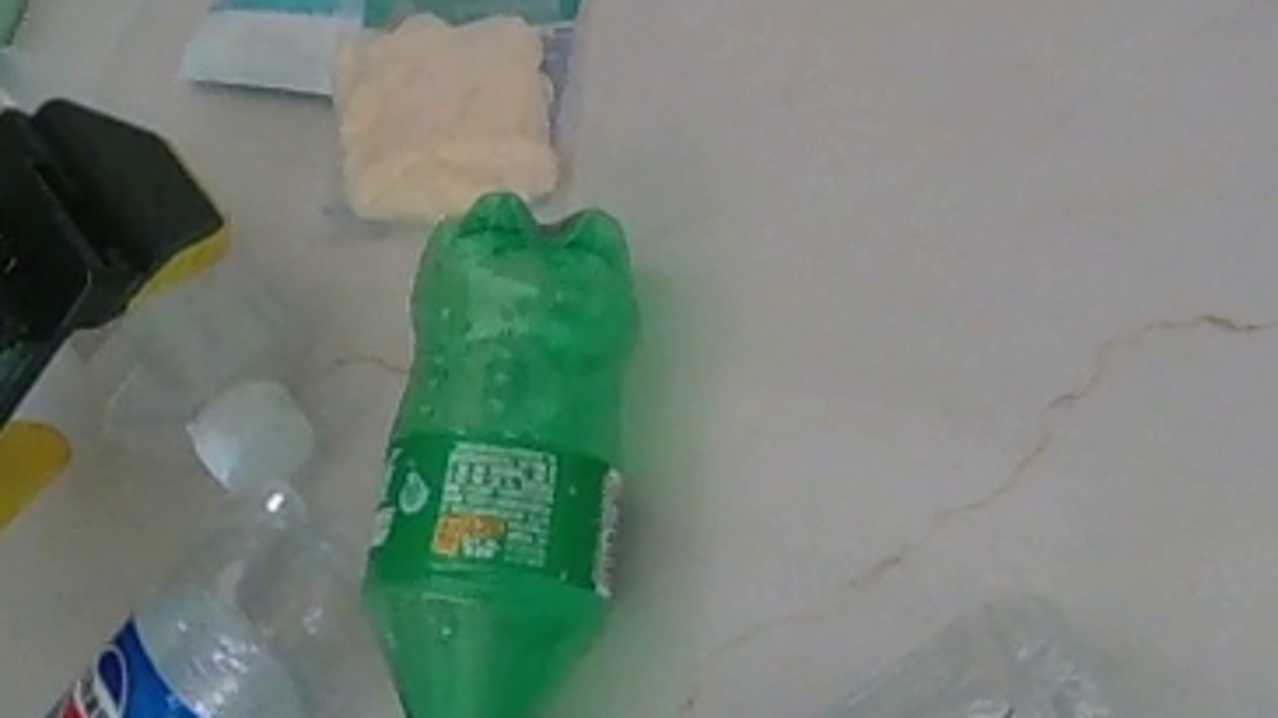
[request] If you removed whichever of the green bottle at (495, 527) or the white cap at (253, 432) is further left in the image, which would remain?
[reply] the green bottle
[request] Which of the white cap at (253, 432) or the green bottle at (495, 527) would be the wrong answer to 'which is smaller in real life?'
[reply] the green bottle
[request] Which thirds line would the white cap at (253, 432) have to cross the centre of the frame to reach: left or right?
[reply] right
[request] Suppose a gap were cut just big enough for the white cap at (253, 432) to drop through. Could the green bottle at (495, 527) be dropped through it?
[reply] no
